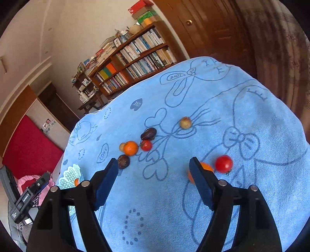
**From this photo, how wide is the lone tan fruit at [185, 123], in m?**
Somewhere near 0.028 meters.

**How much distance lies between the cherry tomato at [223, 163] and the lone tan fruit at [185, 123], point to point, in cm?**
Around 12.6 centimeters, point to point.

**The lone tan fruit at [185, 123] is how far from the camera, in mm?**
Somewhere near 251 millimeters.

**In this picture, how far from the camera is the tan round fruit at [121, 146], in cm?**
That's 31.4 centimeters.

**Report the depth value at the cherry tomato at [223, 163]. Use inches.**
Roughly 5.8 inches.

